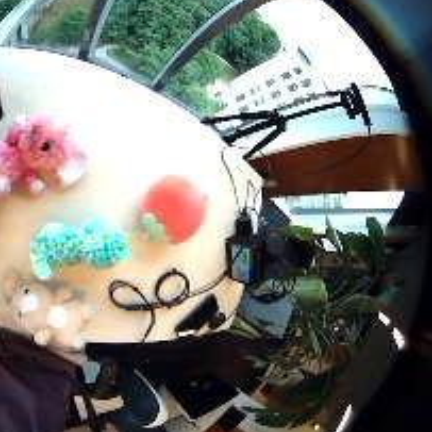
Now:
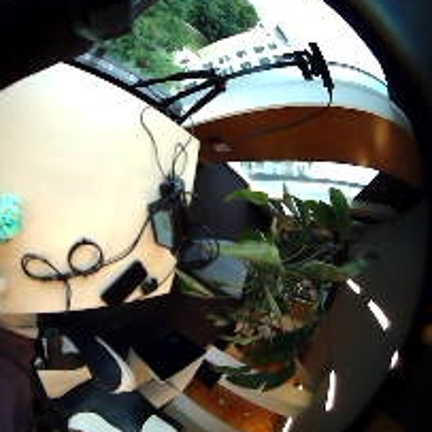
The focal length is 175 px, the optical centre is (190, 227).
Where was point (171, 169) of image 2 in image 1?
[244, 205]
